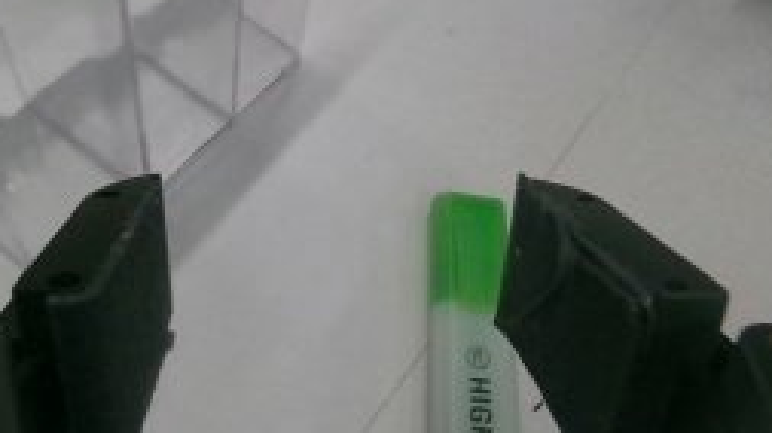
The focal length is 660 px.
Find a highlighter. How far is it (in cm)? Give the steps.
Location: (474, 413)
Opposite edges: (428, 404), (517, 404)
Apparent size = 517 − 428 = 89 px
True size ≈ 2.4 cm
Depth = focal length × true size / apparent size = 660 × 2.4 / 89 = 17.8 cm
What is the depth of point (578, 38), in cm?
27.0
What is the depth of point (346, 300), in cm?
20.9
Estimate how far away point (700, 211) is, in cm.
23.8
